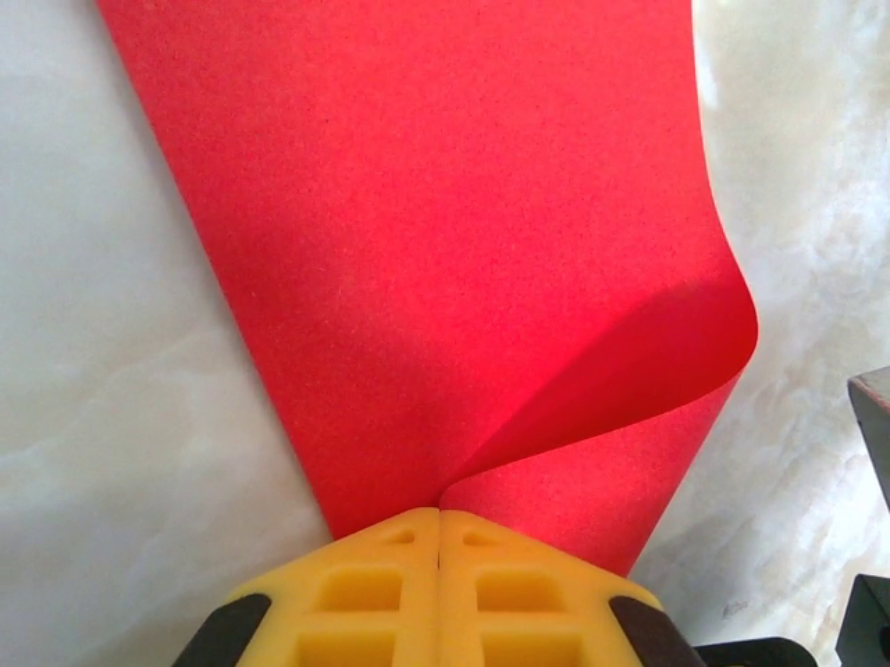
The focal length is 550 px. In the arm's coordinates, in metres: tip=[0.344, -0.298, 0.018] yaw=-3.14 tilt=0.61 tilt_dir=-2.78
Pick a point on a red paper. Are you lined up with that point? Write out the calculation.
Red paper: pixel (449, 202)
Spot straight below the gripper: (435, 532)
Gap right in the picture ≈ 0.001 m
Gap up in the picture ≈ 0.056 m
Picture right, in the arm's axes = (cos(yaw), sin(yaw)) = (cos(-3.14), sin(-3.14)) = (-1.000, -0.002)
Picture up, in the arm's axes = (-sin(yaw), cos(yaw)) = (0.002, -1.000)
Move = gap right · picture right + gap up · picture up = 0.001 · (-1.000, -0.002) + 0.056 · (0.002, -1.000) = (-0.001, -0.056) m
Target = tip + move = (0.344, -0.298) + (-0.001, -0.056) = (0.343, -0.354) m
Length of the move = √((-0.001)² + (-0.056)²) = 0.056 m
Lined up (within 0.02 m)? 0.056 ≥ 0.02, so no
